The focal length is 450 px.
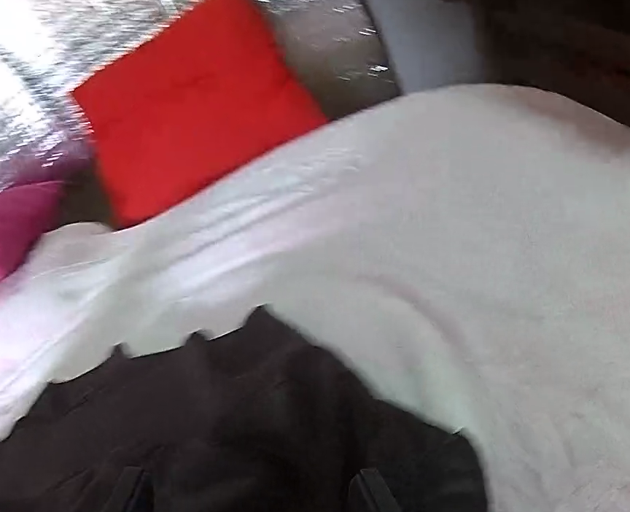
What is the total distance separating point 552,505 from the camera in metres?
0.16

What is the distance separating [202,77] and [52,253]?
38.6 cm

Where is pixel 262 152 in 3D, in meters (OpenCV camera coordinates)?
(-0.077, -0.163, 0.687)

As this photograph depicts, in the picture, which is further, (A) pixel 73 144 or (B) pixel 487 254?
(A) pixel 73 144

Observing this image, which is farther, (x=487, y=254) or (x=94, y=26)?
(x=94, y=26)

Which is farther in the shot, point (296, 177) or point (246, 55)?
point (246, 55)

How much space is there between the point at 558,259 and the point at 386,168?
222 millimetres

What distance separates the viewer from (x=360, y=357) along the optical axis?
26.5 centimetres

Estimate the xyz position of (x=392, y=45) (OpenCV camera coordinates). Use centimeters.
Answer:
(17.6, -45.6, 88.0)

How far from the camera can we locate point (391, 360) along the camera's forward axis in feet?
0.84

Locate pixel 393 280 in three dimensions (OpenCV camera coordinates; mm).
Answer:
(55, 16, 312)

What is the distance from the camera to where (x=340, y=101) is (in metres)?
0.92

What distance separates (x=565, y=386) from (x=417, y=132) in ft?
1.19

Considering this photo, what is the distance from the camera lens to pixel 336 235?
384 mm

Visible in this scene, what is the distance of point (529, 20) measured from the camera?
724 mm

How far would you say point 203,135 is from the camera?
70.1 cm

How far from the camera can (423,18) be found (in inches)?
33.72

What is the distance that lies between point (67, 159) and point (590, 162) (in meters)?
0.95

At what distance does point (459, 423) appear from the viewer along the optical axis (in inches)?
8.28

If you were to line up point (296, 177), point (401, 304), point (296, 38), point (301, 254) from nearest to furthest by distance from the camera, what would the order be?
1. point (401, 304)
2. point (301, 254)
3. point (296, 177)
4. point (296, 38)

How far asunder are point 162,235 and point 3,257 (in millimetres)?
232

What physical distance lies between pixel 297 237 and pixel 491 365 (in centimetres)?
22.2

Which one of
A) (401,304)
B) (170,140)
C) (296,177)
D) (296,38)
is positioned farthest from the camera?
(296,38)
